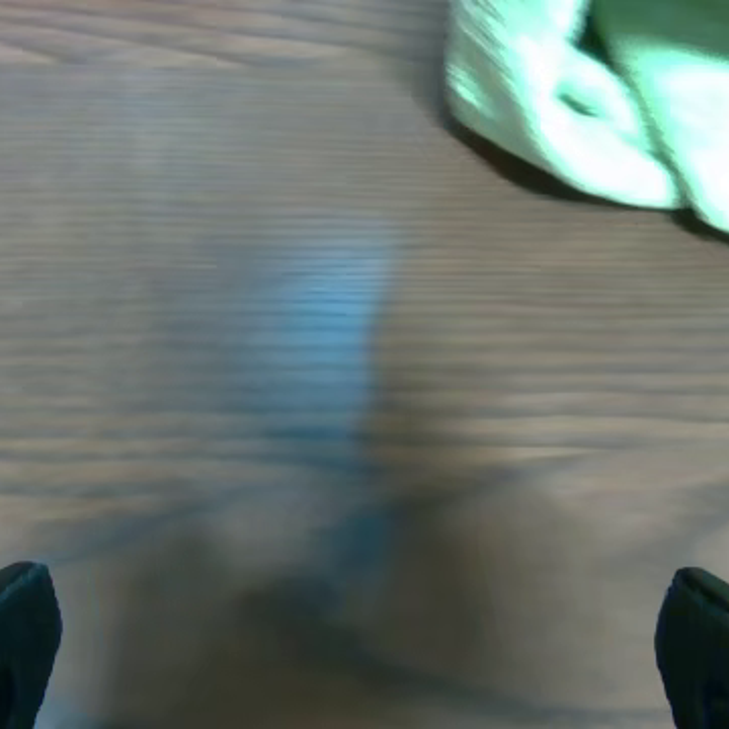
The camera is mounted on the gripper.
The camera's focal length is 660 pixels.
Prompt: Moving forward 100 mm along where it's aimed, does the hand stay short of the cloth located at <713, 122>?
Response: Yes

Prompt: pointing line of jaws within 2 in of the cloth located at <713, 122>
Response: No

